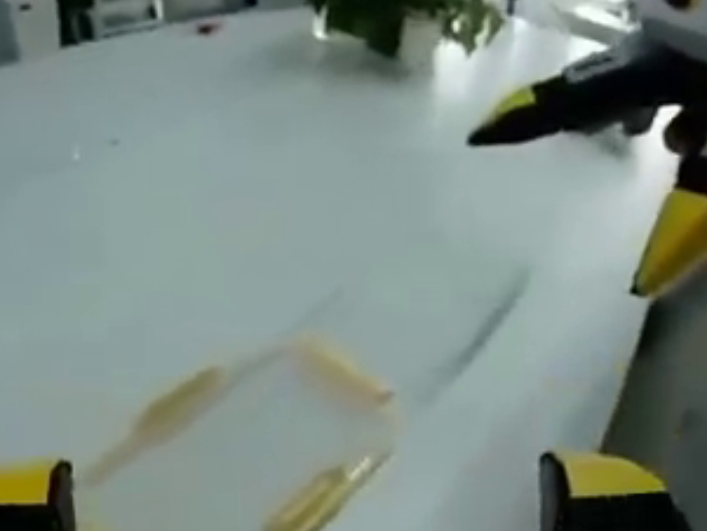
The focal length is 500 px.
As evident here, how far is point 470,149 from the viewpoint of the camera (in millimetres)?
642

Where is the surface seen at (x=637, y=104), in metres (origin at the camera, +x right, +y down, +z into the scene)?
(0.161, -0.086, 0.236)

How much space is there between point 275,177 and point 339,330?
0.229 metres

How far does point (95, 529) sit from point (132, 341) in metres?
0.140

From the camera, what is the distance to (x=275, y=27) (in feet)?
3.802

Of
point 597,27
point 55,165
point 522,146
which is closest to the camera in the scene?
point 55,165

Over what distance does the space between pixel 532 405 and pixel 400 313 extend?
0.121 m

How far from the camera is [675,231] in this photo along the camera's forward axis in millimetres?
177

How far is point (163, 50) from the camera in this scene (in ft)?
3.008

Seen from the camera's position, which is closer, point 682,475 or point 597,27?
point 682,475

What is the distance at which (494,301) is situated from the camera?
15.64 inches

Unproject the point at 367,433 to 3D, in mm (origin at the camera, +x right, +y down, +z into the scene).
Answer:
(10, 100, 287)

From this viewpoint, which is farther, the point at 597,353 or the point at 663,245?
the point at 597,353

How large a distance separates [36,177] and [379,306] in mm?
405

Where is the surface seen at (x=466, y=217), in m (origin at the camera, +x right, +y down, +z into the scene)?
(0.115, -0.048, 0.498)

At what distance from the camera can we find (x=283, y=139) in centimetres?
59.9

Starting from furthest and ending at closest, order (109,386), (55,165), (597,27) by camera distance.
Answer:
1. (597,27)
2. (55,165)
3. (109,386)

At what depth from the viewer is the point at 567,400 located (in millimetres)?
320

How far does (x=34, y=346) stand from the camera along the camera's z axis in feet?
0.969

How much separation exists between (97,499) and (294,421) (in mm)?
125

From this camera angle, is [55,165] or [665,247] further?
[55,165]

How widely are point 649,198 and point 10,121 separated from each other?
926mm

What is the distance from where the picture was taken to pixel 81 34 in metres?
2.391
